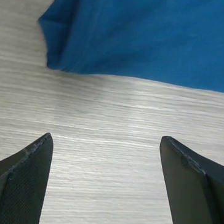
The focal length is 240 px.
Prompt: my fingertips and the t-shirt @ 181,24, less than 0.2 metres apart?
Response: yes

